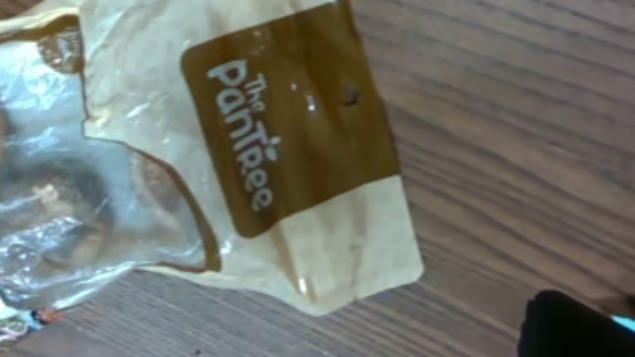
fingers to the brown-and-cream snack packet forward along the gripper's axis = 11.8 centimeters
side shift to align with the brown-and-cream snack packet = 3.9 centimeters left
